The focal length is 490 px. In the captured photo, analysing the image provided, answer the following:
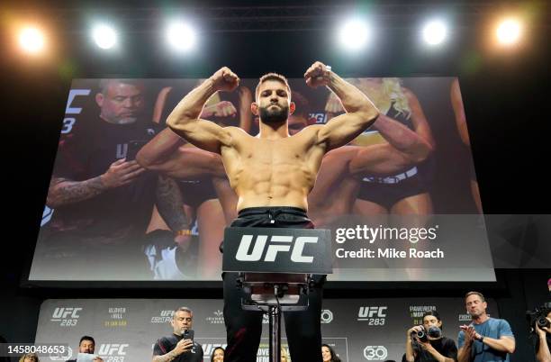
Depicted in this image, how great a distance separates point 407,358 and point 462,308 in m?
2.31

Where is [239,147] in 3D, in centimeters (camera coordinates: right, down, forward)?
(-22, -21, 298)

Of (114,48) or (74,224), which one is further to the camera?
(114,48)

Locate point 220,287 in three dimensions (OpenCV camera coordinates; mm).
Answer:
(-710, 1368, 6289)

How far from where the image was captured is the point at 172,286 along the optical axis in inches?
245

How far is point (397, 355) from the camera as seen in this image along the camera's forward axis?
6.53 meters

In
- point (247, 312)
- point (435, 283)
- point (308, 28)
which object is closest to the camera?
point (247, 312)

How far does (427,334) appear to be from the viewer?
4285 millimetres

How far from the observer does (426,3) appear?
6852 millimetres

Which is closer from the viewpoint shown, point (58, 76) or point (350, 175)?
point (350, 175)

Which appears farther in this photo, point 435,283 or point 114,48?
point 114,48

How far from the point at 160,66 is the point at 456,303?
18.8ft

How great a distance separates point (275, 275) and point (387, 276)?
4.28m

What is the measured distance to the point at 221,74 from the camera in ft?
9.96

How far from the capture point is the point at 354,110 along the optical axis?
3061mm

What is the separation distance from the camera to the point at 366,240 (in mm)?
6215

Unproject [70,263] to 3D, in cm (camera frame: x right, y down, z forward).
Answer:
(-261, 105, 625)

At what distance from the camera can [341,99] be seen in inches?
122

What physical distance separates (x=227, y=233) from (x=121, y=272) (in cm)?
460

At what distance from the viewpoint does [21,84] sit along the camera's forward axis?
25.3 feet

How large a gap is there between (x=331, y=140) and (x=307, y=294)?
1054mm

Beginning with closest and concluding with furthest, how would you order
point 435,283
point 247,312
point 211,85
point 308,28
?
point 247,312
point 211,85
point 435,283
point 308,28

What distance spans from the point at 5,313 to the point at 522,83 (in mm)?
8337
